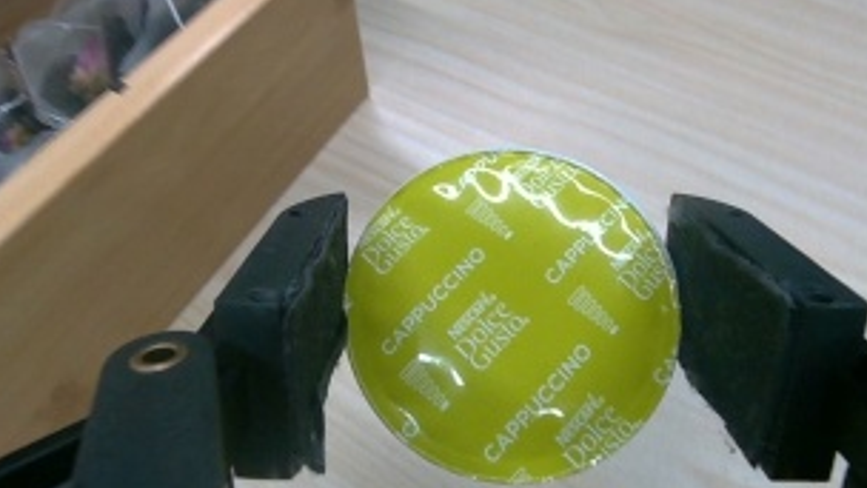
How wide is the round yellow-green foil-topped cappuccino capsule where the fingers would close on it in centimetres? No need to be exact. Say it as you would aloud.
Four centimetres
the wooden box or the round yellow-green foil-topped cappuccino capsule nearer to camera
The round yellow-green foil-topped cappuccino capsule
